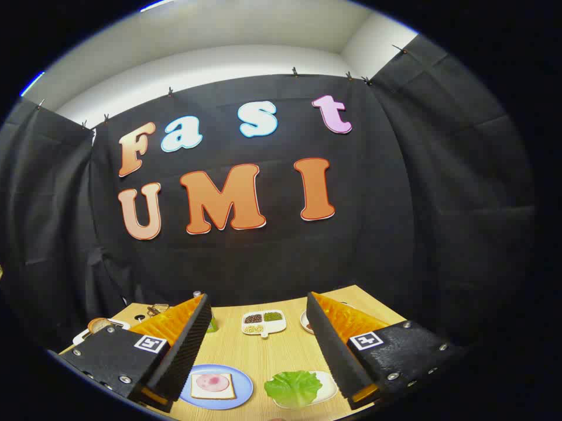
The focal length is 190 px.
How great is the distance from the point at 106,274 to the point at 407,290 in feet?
5.881

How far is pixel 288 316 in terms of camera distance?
2.046ft

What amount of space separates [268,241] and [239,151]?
0.472 metres

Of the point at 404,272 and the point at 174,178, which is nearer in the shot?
the point at 174,178

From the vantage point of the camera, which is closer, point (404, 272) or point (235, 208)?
point (235, 208)

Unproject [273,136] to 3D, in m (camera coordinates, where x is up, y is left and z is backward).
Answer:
(0.384, 0.028, -0.810)

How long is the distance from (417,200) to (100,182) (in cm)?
184.9

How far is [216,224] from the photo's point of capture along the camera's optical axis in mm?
793

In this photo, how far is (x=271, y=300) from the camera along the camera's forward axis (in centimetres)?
81.0

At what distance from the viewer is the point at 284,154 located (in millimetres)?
813

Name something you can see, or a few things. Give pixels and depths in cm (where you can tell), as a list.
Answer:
- wooden table [283, 351]: 41.0 cm
- blue plate [244, 383]
- white divided dish [263, 323]: 56.3 cm
- white tray [328, 383]
- small plate [305, 321]
- browned bread slice [98, 324]

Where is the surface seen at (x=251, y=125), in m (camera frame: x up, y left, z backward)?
(0.455, 0.125, -0.802)

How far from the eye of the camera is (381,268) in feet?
2.800

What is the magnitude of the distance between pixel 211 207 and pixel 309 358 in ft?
2.464

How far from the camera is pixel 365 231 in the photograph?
0.849 m

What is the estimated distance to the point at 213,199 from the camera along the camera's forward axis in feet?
2.594

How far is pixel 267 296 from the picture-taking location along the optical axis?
810 millimetres
